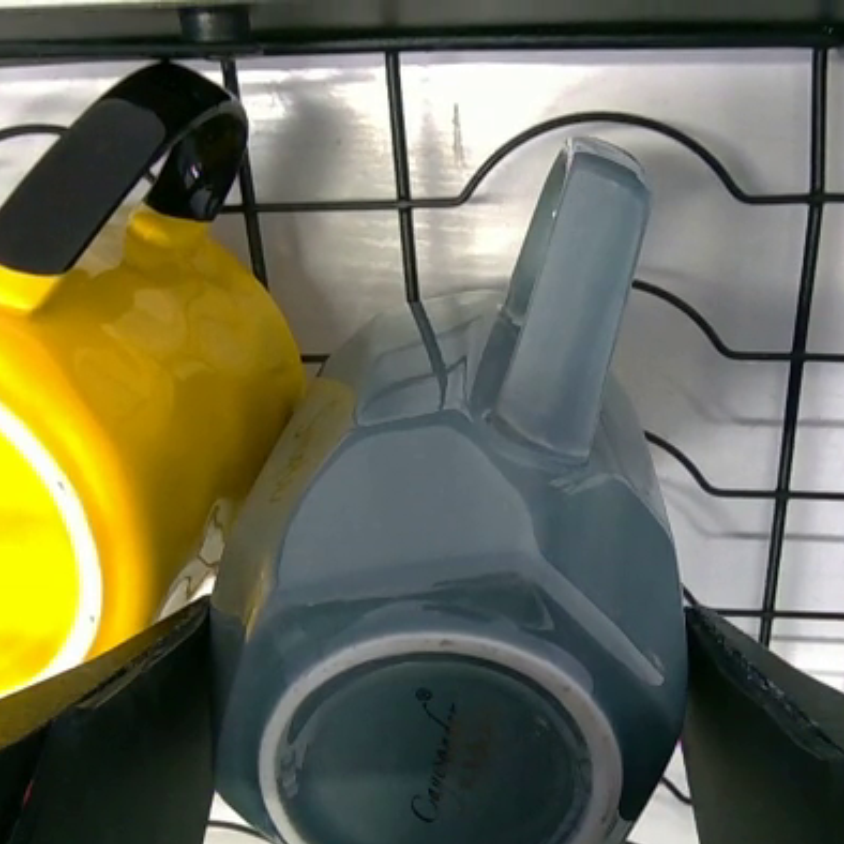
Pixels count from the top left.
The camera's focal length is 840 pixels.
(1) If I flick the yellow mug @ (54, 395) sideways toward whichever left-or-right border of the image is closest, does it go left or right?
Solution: Left
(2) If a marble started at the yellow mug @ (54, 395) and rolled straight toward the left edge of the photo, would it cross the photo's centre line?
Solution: No
